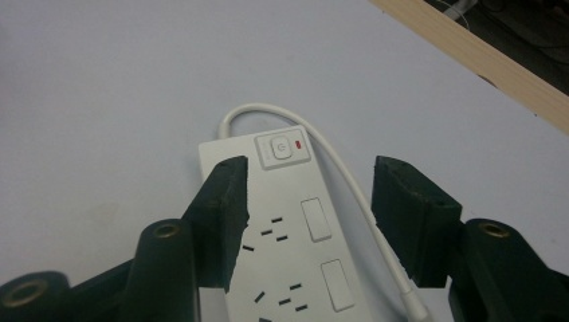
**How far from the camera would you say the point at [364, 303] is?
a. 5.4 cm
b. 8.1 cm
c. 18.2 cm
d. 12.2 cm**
c

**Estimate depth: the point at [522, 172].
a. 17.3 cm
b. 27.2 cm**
b

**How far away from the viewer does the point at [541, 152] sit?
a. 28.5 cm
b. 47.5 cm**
a

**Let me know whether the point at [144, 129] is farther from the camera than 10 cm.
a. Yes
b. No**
a

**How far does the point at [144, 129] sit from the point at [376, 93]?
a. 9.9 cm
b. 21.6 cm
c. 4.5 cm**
b

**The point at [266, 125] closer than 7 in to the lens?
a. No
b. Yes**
a

